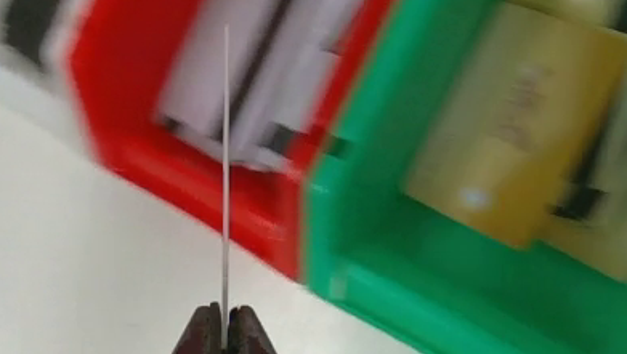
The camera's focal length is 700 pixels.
Do you think the surface at column 71, row 253 or the surface at column 600, row 40 is closer to the camera?
a: the surface at column 600, row 40 b: the surface at column 71, row 253
a
When you look at this photo, can you tell me which of the two, the surface at column 98, row 116 or the surface at column 433, row 15, is positioned farther away from the camera that took it?
a: the surface at column 98, row 116 b: the surface at column 433, row 15
a
How far does the camera sit from the surface at column 313, row 338?
a: 17.4cm b: 30.8cm
b
Report the depth value at the surface at column 584, row 140.
a: 58.2cm b: 27.0cm
b
